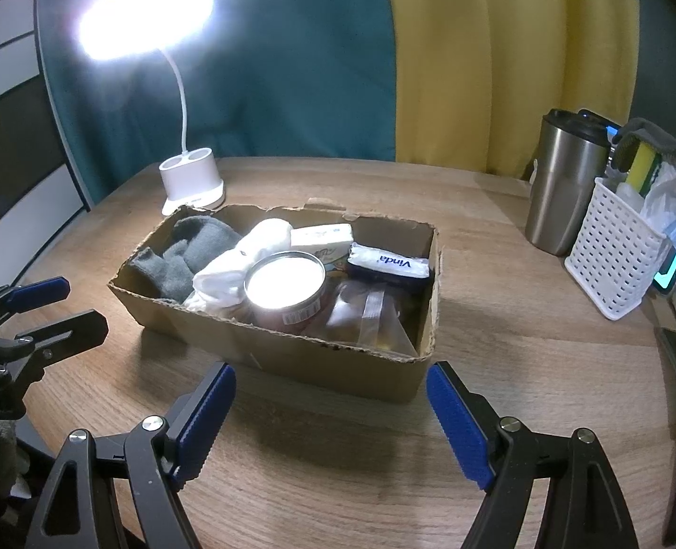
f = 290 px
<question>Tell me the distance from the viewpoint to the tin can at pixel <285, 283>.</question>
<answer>~0.190 m</answer>
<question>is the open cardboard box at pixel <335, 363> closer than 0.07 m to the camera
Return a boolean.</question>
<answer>false</answer>
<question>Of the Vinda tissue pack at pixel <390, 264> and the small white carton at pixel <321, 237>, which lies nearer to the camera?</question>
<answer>the Vinda tissue pack</answer>
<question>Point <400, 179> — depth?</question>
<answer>~0.433 m</answer>
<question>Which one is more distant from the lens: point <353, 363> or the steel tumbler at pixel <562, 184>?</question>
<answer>the steel tumbler at pixel <562, 184></answer>
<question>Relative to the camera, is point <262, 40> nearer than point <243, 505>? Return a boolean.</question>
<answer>false</answer>
